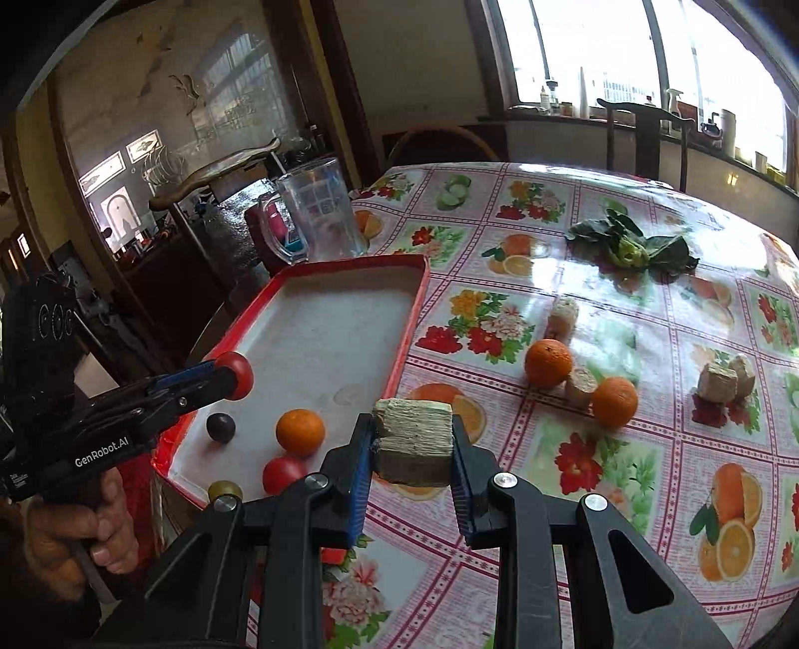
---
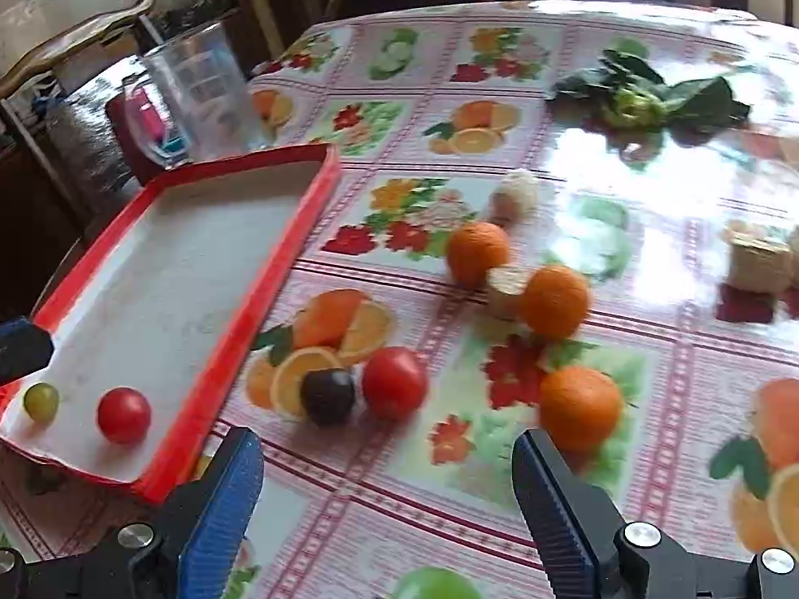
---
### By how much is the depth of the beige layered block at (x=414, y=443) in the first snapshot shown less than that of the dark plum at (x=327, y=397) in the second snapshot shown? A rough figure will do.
5 in.

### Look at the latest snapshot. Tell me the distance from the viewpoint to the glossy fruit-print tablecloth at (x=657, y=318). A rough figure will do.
Approx. 9 in.

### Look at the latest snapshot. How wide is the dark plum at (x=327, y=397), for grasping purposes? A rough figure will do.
Approx. 1 in.

